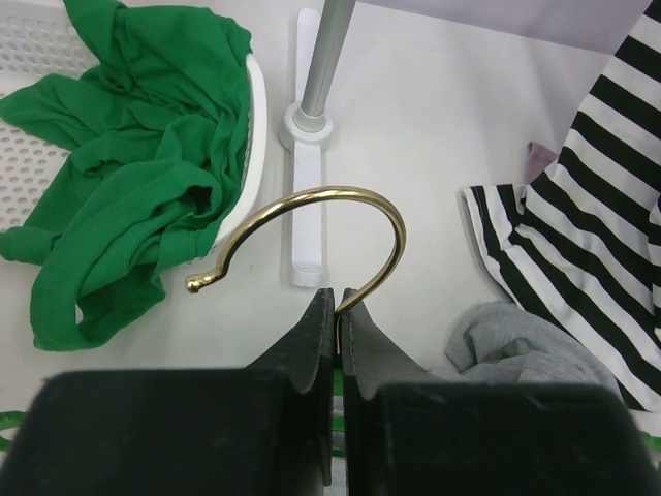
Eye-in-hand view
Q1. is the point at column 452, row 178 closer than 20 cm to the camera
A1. no

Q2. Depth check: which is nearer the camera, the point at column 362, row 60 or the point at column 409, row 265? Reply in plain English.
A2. That would be the point at column 409, row 265.

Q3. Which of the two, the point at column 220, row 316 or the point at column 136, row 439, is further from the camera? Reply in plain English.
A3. The farther one is the point at column 220, row 316.

